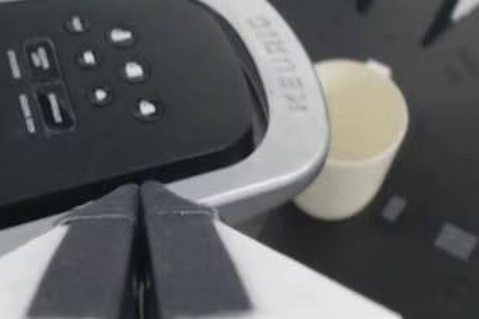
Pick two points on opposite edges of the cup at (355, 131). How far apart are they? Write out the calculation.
Actual size ≈ 10.5 cm
Opposite edges: (342, 218), (367, 62)
Size in pixels = √((367 − 342)² + (218 − 62)²) = 158 px
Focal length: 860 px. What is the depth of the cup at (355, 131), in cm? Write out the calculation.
Distance from the camera = focal length × actual size ÷ size in pixels = 860 × 10.5 ÷ 158 = 57.2 cm
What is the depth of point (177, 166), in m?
0.266
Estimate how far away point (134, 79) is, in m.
0.278
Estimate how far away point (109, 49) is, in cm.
28.5
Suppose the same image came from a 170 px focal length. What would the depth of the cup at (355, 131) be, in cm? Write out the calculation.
Distance from the camera = focal length × actual size ÷ size in pixels = 170 × 10.5 ÷ 158 = 11.3 cm
